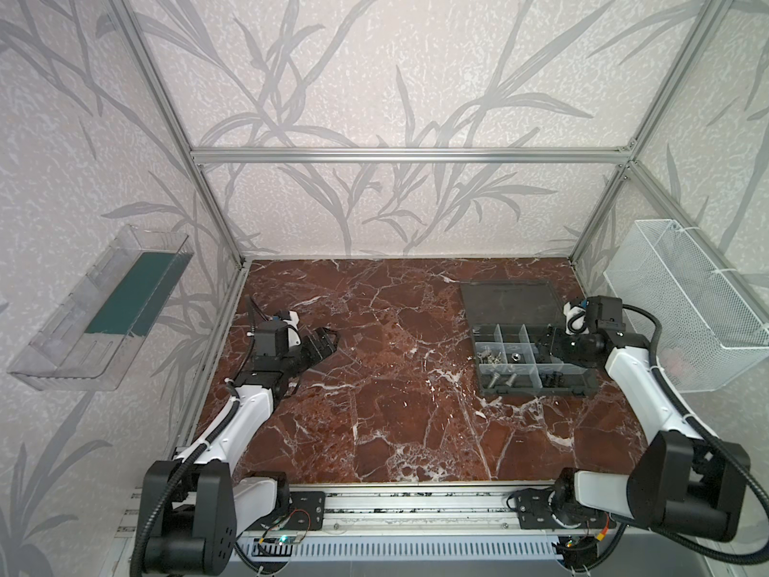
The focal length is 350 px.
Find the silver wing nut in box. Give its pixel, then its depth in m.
(486, 356), 0.962 m
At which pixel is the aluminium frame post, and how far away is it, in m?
(702, 29), 0.736 m
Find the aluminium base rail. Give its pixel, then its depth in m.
(353, 508), 0.768 m
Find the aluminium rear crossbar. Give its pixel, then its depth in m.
(625, 155), 0.957 m
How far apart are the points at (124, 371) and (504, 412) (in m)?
0.81
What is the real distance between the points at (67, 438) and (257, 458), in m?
0.35
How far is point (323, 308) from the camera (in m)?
1.10
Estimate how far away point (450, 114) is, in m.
0.91
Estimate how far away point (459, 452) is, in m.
0.83
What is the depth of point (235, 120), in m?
0.91
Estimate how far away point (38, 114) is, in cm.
57.2
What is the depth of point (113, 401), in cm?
73.3
